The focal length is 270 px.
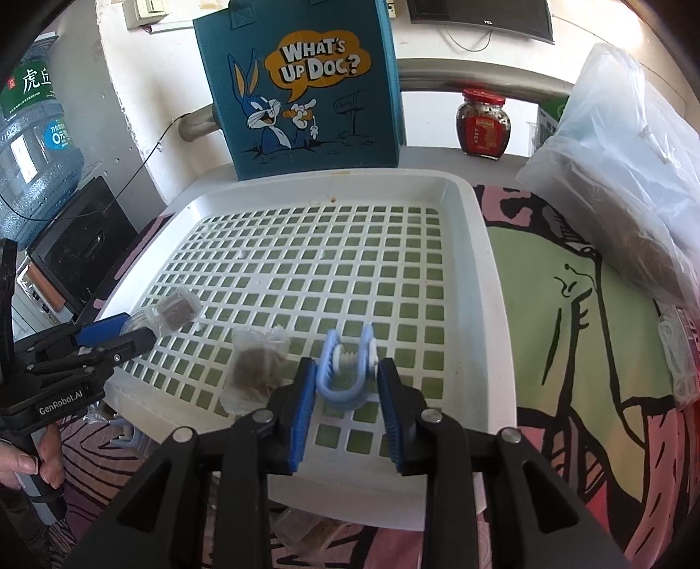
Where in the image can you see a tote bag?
(302, 88)

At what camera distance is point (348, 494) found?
7.8 centimetres

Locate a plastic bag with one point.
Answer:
[630,174]

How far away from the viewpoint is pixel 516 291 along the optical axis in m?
0.163

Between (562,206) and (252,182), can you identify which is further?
(252,182)

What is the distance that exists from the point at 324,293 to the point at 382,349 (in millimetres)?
57

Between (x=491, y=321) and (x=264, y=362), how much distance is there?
0.117 m

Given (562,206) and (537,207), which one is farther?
(537,207)

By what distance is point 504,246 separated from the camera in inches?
7.53

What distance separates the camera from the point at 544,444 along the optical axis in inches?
3.80

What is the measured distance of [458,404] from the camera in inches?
4.53

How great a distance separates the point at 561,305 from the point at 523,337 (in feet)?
0.155

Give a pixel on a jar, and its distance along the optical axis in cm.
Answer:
(483, 124), 27.7 cm

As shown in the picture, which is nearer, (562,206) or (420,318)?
(420,318)

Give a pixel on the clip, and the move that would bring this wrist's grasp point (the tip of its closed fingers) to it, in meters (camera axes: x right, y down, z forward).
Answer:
[347, 367], offset (-0.001, -0.001, -0.001)

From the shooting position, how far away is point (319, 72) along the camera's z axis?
253 millimetres

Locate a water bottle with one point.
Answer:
(34, 145)

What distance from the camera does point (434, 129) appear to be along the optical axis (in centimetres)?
120.3

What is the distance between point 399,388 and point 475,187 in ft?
0.778

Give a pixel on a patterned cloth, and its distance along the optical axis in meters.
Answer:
(568,350), 0.125 meters

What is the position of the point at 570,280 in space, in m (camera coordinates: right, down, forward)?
(0.177, -0.012, 0.157)

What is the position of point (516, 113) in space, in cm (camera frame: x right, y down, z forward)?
(83.9, -90.4, 89.9)

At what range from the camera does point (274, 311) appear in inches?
6.80
